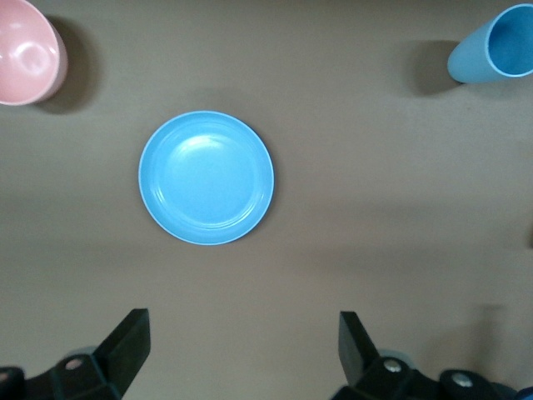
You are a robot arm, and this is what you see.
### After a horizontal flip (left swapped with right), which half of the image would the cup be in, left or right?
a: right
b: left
b

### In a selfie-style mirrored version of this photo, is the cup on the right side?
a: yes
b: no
b

